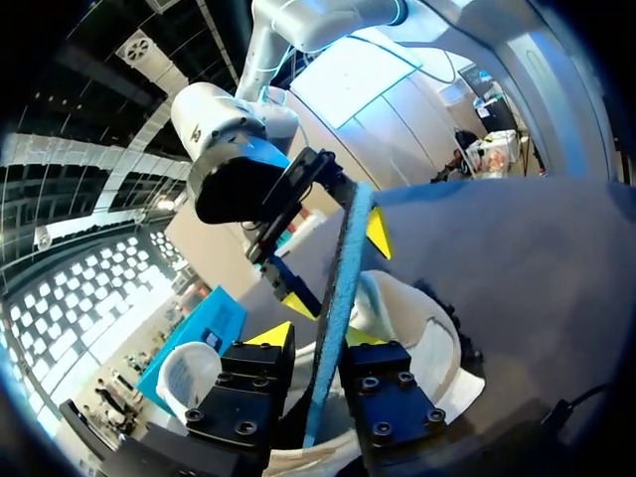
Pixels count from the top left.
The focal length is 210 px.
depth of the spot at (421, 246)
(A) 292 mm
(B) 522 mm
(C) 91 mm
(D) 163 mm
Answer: A
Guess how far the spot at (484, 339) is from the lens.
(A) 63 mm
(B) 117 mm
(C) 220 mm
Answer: B
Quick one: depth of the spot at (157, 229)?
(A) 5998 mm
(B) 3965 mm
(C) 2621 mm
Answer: A
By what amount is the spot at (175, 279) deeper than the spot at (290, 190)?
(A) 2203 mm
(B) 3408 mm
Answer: B
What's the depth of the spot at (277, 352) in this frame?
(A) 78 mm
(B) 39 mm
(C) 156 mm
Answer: A
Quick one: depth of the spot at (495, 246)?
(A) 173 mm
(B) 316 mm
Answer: A
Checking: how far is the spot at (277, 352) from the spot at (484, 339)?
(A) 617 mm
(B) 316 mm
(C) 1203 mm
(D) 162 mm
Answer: D
